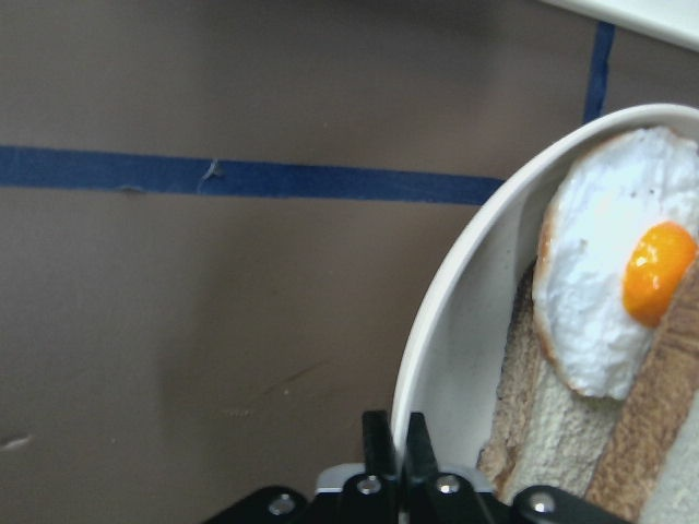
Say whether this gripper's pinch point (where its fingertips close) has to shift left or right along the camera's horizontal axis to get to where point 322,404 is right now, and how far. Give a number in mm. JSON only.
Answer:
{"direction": "left", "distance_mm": 23}

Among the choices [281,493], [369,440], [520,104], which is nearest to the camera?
[281,493]

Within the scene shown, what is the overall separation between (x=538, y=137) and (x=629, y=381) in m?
0.093

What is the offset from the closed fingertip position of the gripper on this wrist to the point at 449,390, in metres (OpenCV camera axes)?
(0.019, -0.017, 0.002)

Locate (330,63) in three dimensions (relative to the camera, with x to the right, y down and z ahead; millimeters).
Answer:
(-7, -61, 156)

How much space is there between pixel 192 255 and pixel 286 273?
0.029 m

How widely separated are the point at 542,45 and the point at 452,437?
0.469 ft

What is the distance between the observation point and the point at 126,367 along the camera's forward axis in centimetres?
14.9

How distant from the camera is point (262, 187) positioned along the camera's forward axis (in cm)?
15.5

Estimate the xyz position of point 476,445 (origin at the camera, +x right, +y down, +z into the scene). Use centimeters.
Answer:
(4.1, 6.2, 17.0)

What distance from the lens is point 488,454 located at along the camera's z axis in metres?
0.169

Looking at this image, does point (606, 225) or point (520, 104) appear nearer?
point (606, 225)

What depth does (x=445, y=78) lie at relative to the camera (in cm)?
17.2

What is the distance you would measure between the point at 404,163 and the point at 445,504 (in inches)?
4.21

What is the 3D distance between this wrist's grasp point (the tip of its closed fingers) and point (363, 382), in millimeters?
26

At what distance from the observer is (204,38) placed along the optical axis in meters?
0.141

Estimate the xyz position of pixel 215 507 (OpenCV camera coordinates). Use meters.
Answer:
(-0.046, 0.082, 0.167)

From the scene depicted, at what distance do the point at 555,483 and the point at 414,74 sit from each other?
146 millimetres

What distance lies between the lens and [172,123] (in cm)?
14.2

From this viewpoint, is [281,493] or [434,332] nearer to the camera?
[281,493]

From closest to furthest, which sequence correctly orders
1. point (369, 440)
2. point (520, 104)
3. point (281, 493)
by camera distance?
point (281, 493), point (369, 440), point (520, 104)

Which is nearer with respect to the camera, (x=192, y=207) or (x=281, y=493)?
(x=281, y=493)

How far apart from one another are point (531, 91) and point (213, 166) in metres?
0.118

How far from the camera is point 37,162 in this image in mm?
131

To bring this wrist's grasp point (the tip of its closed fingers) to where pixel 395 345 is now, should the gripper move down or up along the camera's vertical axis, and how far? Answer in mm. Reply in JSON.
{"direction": "up", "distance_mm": 28}

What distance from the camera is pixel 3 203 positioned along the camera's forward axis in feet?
0.427

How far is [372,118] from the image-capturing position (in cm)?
16.4
